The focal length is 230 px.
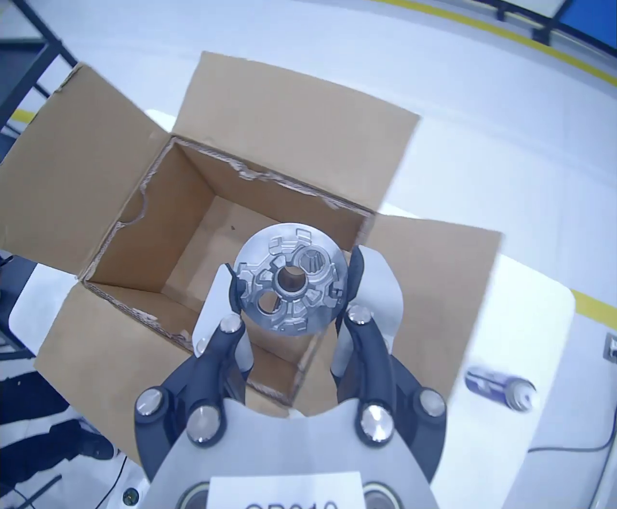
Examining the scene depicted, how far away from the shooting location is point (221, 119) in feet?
0.995

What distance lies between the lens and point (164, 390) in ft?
0.229

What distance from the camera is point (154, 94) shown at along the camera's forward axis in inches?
53.48

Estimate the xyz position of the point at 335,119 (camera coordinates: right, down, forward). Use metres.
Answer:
(0.039, -0.157, 0.270)

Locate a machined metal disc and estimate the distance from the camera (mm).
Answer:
(288, 309), 111 mm

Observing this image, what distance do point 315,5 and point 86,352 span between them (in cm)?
229.9

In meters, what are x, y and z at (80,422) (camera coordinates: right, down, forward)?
(-0.863, 0.663, 0.831)

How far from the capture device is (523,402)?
10.41 inches

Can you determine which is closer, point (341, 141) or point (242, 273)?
point (242, 273)

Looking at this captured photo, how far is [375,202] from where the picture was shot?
0.262 m

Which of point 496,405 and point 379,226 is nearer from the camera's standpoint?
point 379,226

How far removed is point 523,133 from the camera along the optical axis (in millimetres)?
1129

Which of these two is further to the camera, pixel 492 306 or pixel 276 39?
pixel 276 39

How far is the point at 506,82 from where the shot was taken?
120.9cm

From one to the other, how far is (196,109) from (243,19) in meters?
1.924

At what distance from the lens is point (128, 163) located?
29.4 cm

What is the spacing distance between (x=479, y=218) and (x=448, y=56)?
1059 mm

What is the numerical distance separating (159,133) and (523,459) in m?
0.733
